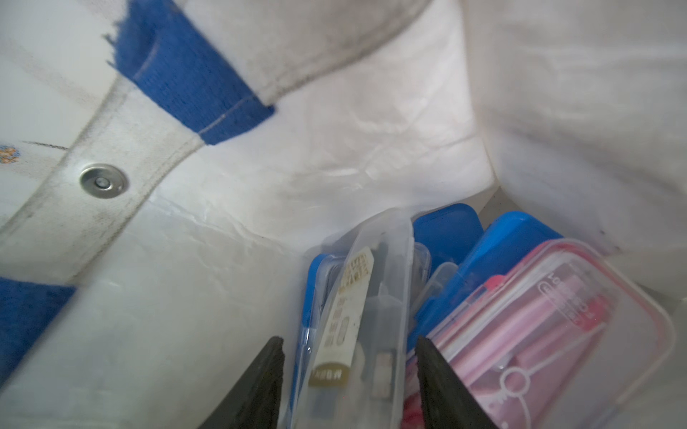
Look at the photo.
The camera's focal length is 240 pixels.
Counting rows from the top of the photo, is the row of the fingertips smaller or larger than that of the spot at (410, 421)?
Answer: The row number is smaller for the fingertips.
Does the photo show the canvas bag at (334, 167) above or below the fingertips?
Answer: The canvas bag at (334, 167) appears above the fingertips in the photo.
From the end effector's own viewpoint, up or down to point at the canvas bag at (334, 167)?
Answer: Up, in the image.
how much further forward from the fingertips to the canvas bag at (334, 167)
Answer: Something like 0.025 metres.
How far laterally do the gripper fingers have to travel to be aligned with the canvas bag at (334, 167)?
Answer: About 0.006 metres left.
